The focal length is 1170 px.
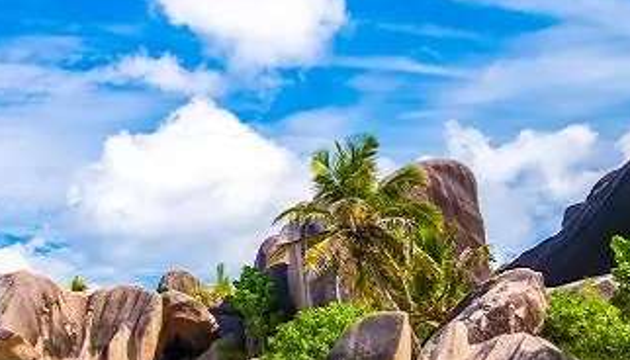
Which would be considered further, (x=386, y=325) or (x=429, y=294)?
(x=429, y=294)

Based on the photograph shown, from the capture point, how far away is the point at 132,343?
135 feet

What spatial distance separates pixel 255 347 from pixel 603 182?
1689 centimetres

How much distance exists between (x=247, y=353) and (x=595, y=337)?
17.4 m

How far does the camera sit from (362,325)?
2711cm

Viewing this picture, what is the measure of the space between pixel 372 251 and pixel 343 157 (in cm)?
322

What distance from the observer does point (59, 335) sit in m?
40.5

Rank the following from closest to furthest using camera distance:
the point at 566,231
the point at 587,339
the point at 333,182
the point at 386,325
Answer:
the point at 386,325 → the point at 587,339 → the point at 333,182 → the point at 566,231

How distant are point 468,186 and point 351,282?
1474cm

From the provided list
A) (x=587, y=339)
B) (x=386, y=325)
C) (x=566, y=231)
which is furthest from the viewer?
(x=566, y=231)

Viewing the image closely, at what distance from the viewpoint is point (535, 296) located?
1354 inches

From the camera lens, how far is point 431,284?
136ft

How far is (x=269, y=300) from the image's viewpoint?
151ft

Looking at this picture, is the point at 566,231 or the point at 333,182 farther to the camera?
the point at 566,231

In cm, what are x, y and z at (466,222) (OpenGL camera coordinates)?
(644, -182, -5043)

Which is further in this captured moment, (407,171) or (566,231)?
(566,231)

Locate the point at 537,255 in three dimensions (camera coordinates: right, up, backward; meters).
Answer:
(9.50, -3.26, -50.89)

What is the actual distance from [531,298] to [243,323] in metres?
15.7

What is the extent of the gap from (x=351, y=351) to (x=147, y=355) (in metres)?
15.7

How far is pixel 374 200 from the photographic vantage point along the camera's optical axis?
37.8 meters

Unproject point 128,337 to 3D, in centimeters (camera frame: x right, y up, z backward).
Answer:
(-663, -559, -4101)

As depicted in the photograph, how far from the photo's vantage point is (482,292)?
1436 inches

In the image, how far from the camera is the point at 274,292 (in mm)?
46863
